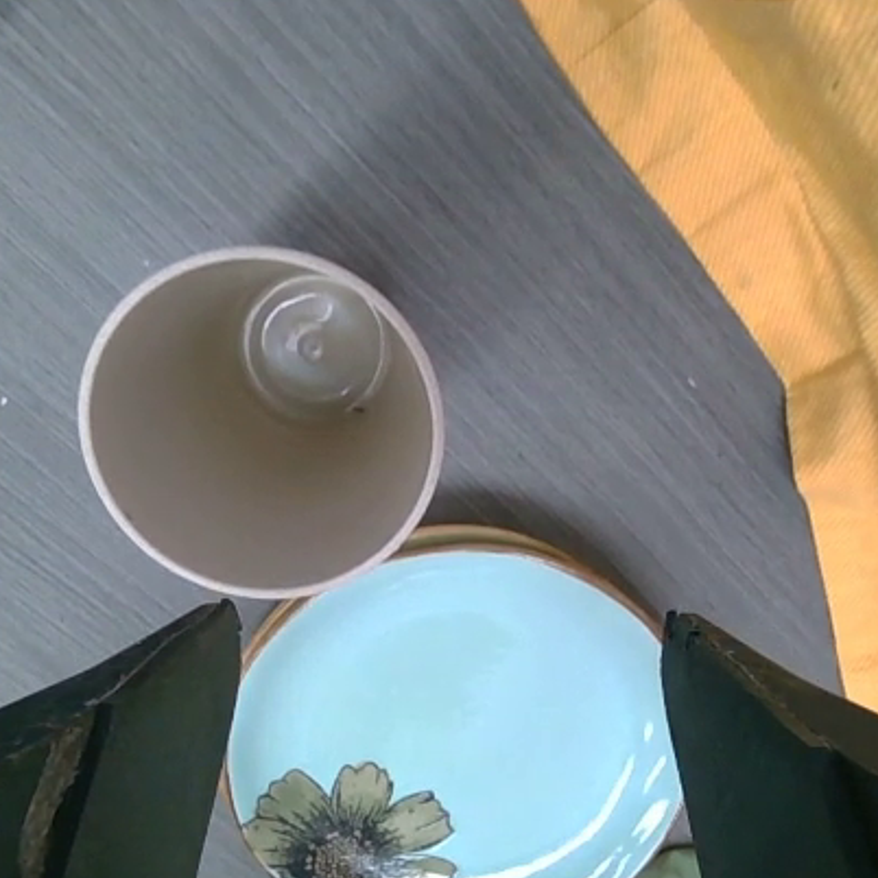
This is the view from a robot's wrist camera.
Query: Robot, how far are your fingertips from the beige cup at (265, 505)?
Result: approx 12.3 cm
